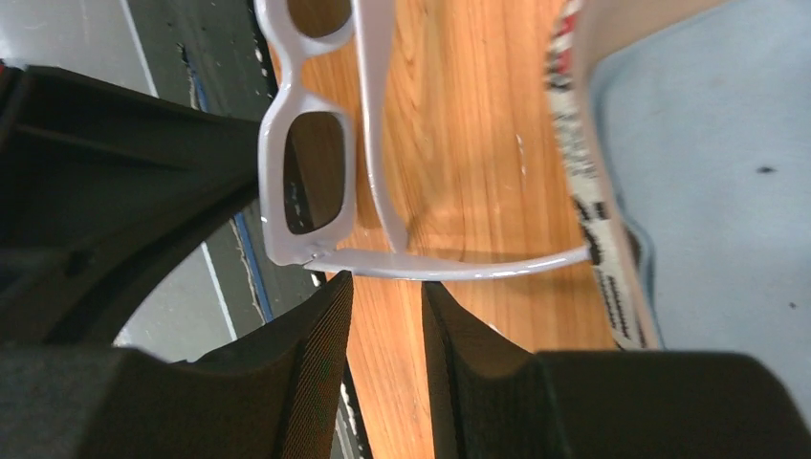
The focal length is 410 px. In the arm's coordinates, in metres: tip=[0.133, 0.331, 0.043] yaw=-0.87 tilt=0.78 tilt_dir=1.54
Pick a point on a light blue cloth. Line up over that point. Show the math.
Light blue cloth: at (702, 91)
Spot straight below the gripper: (415, 262)
Error right in the picture ≈ 0.079 m
Error up in the picture ≈ 0.068 m
Picture right, in the arm's axes = (cos(yaw), sin(yaw)) = (cos(-0.87), sin(-0.87)) = (0.645, -0.764)
Picture up, in the arm's axes = (-sin(yaw), cos(yaw)) = (0.764, 0.645)
Move = error right × picture right + error up × picture up = 0.079 × (0.645, -0.764) + 0.068 × (0.764, 0.645) = (0.103, -0.016) m
Goal = tip + move = (0.133, 0.331) + (0.103, -0.016) = (0.236, 0.315) m
Length of the move = √(0.103² + (-0.016)²) = 0.104 m
Lined up before the move (within 0.02 m)? 0.104 ≥ 0.02, so no
